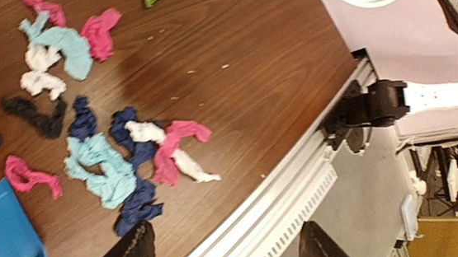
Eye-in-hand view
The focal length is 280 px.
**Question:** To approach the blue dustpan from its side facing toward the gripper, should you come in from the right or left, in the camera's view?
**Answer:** right

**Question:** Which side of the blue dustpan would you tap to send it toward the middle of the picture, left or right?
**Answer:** left

